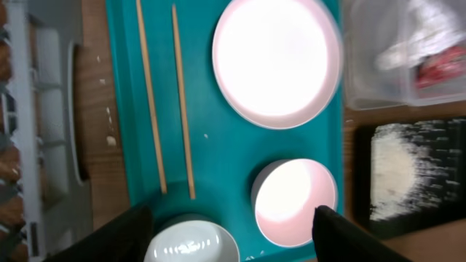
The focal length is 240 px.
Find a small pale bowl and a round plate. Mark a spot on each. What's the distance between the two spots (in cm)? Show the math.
Small pale bowl: pixel (293, 185), depth ≈ 34.5 cm
Round plate: pixel (277, 49), depth ≈ 32.2 cm
Gap across the image ≈ 19.3 cm
Depth gap = 34.5 - 32.2 = 2.3 cm
Straight-line distance = √(gap across the image² + depth gap²) = √(19.3² + 2.3²) = 19.4 cm
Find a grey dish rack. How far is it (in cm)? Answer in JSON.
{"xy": [57, 214], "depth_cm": 20.8}
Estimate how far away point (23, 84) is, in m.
0.17
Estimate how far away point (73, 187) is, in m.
0.24
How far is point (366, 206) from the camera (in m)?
0.37
